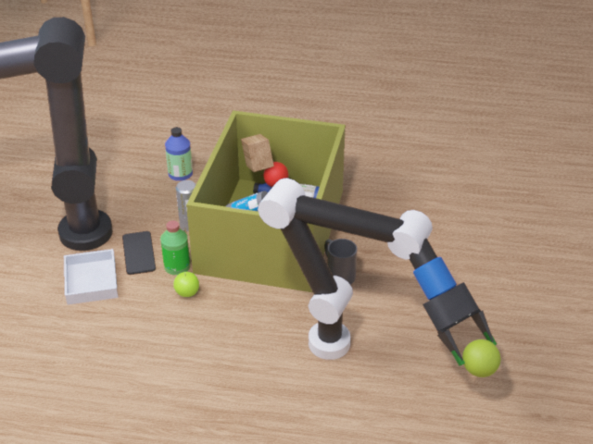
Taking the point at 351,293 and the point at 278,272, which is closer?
the point at 351,293

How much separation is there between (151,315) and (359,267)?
0.52 metres

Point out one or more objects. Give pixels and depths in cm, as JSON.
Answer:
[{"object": "mug", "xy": [342, 258], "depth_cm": 222.3}, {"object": "bottle", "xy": [175, 249], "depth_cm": 225.8}]

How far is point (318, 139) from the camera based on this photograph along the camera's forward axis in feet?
8.05

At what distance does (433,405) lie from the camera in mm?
2008

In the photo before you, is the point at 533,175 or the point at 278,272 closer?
the point at 278,272

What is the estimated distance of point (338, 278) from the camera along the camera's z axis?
6.705 feet

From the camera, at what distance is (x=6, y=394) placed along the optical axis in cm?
203.0

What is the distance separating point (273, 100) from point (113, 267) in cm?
87.4

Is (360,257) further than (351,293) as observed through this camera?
Yes

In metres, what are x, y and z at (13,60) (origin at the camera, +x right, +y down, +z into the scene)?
(-0.615, -0.351, 2.049)

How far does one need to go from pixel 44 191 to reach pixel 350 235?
0.85 metres

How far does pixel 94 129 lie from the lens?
2790 mm

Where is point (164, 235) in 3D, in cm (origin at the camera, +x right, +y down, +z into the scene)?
(-31.7, 3.2, 226.2)

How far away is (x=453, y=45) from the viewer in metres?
3.16

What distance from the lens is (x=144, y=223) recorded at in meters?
2.46

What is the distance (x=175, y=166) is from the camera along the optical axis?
2.57 m

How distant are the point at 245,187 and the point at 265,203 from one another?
68.0cm
